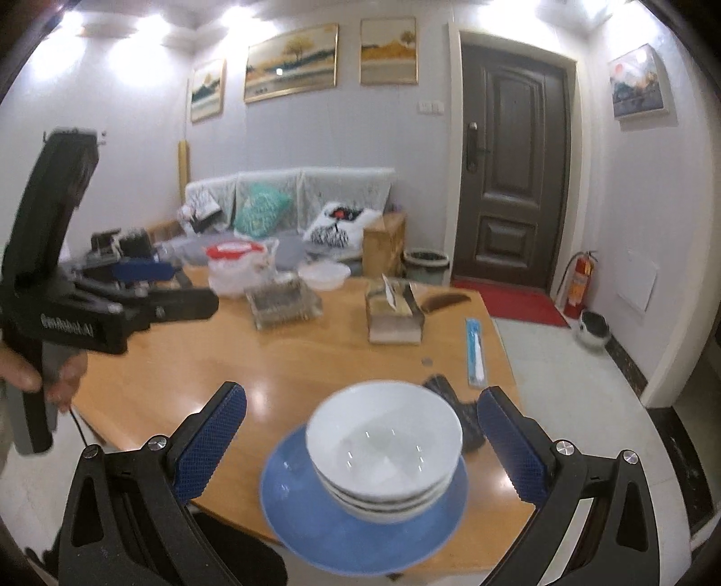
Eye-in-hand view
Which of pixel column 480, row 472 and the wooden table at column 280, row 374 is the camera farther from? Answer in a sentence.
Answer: That would be the wooden table at column 280, row 374.
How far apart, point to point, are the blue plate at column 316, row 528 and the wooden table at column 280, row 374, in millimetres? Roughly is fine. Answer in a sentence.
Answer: The distance is about 262mm.
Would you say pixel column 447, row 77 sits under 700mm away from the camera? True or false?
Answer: false
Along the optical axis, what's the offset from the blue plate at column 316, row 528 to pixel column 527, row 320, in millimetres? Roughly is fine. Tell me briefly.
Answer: Something like 1355mm.
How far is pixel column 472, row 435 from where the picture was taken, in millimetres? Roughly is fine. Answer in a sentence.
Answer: The camera is 284mm from pixel column 472, row 435.
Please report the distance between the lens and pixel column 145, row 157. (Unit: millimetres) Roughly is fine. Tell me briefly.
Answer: Close to 1543mm.
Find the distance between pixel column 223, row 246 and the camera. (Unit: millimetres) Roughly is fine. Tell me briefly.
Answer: About 736mm.
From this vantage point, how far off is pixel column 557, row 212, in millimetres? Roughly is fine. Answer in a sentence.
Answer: Pixel column 557, row 212 sits about 1678mm away.
